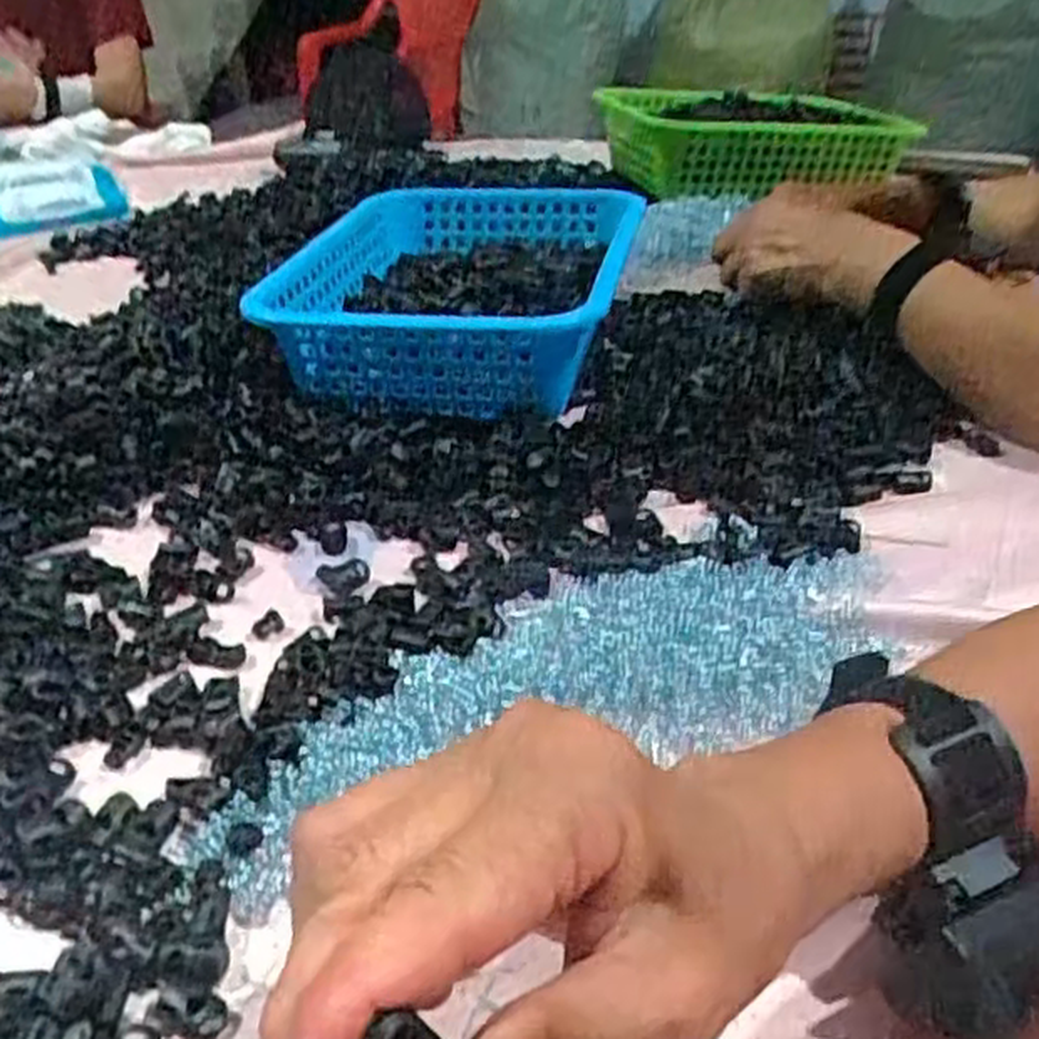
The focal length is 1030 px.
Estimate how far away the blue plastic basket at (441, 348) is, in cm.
72.4
